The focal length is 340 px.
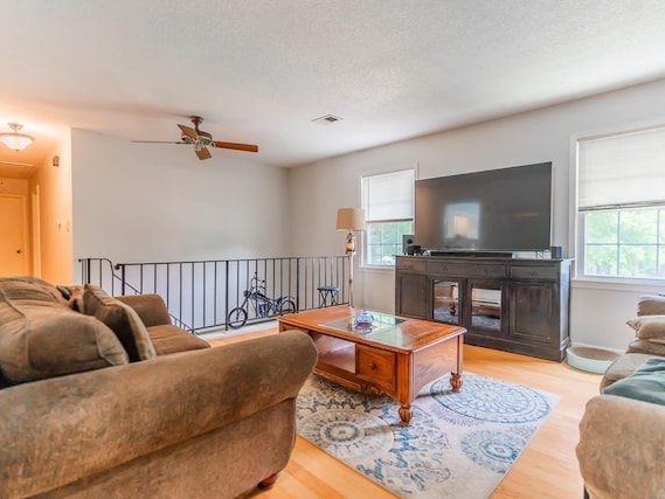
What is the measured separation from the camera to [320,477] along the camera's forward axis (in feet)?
5.44

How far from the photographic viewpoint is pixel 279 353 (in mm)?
1411

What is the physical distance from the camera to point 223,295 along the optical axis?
564 centimetres

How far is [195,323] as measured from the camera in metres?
5.33

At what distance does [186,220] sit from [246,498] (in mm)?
4334

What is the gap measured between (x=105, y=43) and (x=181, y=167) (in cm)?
275

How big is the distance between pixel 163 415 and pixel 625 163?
13.5ft

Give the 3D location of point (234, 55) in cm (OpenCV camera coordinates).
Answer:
(-74, -147, 260)

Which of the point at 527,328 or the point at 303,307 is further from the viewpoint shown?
the point at 303,307

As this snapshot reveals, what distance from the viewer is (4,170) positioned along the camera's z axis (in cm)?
645

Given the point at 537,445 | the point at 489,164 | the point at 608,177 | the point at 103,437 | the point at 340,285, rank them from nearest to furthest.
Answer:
the point at 103,437 < the point at 537,445 < the point at 608,177 < the point at 489,164 < the point at 340,285

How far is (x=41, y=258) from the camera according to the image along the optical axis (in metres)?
6.12

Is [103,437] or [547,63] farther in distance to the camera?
[547,63]

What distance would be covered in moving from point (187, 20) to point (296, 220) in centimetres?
439

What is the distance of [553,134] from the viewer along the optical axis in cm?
353

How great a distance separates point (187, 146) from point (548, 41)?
4555 millimetres

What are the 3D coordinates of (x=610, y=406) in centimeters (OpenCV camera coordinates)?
(68, 39, 83)

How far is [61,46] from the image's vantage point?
2.45 m

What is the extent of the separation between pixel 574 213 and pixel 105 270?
547 centimetres

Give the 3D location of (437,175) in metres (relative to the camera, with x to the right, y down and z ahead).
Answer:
(1.38, -0.96, 4.46)

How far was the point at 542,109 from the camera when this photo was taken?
3.60 metres

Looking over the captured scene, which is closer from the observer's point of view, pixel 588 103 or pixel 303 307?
pixel 588 103

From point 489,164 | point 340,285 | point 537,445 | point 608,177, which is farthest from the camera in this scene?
point 340,285
